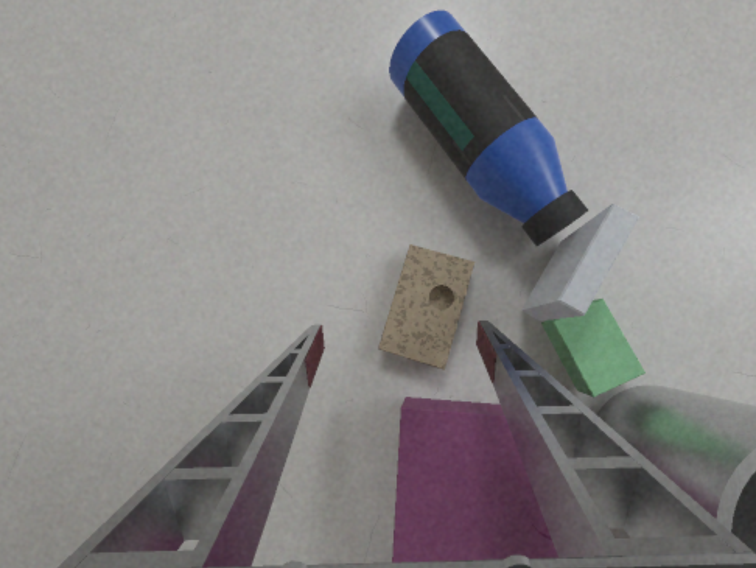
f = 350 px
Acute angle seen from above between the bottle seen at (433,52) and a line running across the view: 57°
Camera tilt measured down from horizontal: 78°
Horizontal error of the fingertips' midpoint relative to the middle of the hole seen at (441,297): 3 cm
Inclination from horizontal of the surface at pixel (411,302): 0°
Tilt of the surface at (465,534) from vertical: 90°
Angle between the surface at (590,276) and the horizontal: 0°
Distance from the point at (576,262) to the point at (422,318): 8 cm
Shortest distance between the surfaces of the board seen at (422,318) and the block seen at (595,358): 4 cm
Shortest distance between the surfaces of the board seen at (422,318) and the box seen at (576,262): 3 cm
